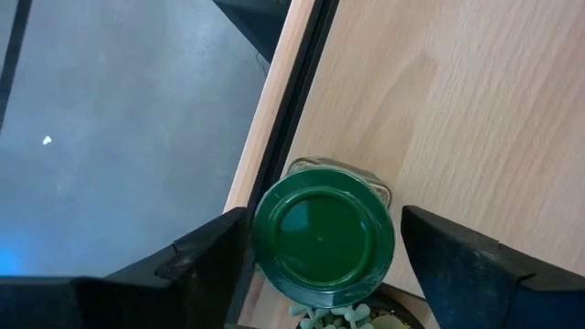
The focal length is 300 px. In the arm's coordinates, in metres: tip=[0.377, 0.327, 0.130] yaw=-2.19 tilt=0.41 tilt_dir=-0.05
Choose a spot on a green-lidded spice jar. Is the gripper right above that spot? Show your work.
Green-lidded spice jar: pixel (322, 238)
Where the gripper would land: (321, 218)
Offset right in the image ≈ 0.003 m
Offset up in the image ≈ -0.002 m
Image right, in the arm's axes = (cos(yaw), sin(yaw)) = (cos(-2.19), sin(-2.19)) = (-0.580, -0.814)
Image up, in the arm's axes = (-sin(yaw), cos(yaw)) = (0.814, -0.580)
Move = offset right * image right + offset up * image up = 0.003 * (-0.580, -0.814) + (-0.002) * (0.814, -0.580) = (-0.003, -0.001) m
Target = tip + move = (0.377, 0.327) + (-0.003, -0.001) = (0.374, 0.326) m
Length of the move = sqrt((-0.003)^2 + (-0.001)^2) = 0.003 m
Lined up (within 0.02 m)? 0.003 < 0.02, so yes
